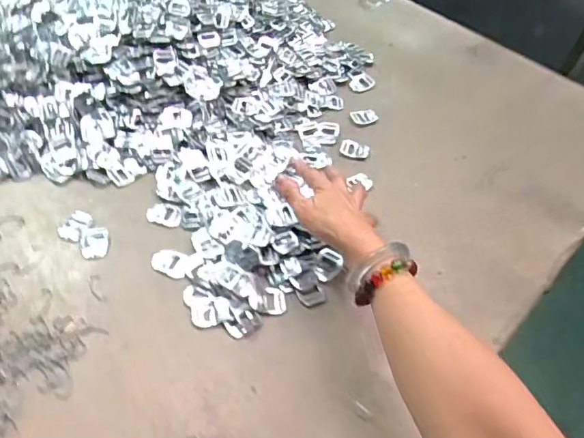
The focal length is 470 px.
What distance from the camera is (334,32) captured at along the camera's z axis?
86.9cm

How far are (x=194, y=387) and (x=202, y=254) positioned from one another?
5.77 inches

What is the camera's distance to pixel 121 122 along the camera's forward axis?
0.63 meters

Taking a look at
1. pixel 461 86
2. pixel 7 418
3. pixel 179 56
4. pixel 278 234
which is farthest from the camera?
pixel 461 86

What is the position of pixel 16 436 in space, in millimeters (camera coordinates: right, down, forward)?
(-240, 189, 412)

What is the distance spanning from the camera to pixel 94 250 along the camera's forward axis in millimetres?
536

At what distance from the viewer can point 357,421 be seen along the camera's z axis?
1.447ft

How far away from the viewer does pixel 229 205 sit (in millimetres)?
578

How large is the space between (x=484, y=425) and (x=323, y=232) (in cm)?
21.1

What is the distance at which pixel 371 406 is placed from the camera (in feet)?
1.47

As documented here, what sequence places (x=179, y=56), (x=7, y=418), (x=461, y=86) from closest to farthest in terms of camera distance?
(x=7, y=418) < (x=179, y=56) < (x=461, y=86)

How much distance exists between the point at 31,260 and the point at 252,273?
0.804ft

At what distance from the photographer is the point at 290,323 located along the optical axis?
0.50m

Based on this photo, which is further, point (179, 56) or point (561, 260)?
point (179, 56)

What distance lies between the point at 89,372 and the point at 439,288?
1.228 ft

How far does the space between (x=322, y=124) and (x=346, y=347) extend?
1.085 ft

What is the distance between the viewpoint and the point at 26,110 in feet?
2.03

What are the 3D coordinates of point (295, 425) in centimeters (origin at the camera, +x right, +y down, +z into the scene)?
(0.3, 18.8, 43.1)

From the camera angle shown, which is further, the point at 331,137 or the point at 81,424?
the point at 331,137

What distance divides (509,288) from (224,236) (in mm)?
333

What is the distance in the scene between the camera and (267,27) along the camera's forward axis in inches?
29.76

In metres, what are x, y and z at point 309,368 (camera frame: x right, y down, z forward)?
(0.017, 0.148, 0.469)

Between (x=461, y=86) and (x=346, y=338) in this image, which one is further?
(x=461, y=86)
